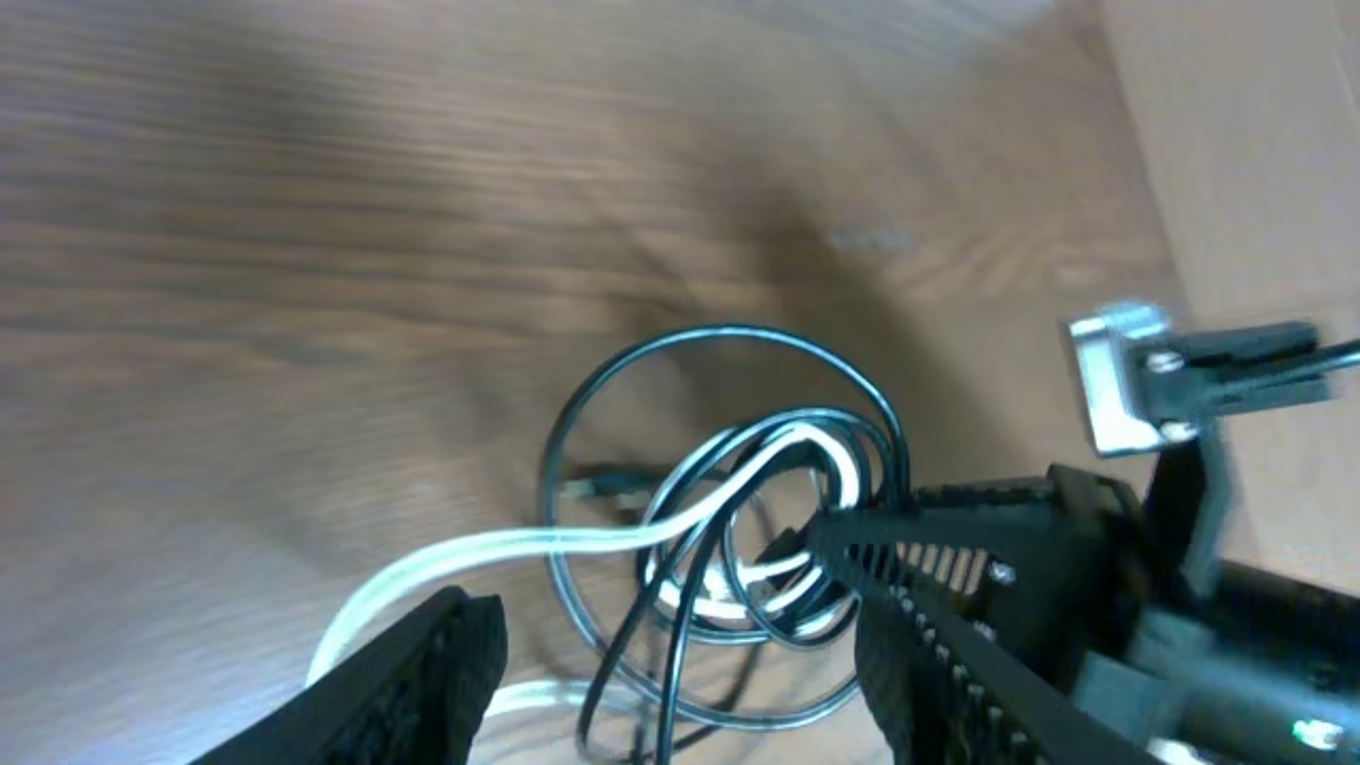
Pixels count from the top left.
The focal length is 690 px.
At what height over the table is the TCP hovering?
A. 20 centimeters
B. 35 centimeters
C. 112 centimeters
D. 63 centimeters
A
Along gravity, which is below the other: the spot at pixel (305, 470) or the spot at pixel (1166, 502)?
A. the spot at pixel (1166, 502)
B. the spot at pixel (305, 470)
B
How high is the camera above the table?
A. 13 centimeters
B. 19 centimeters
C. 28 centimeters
C
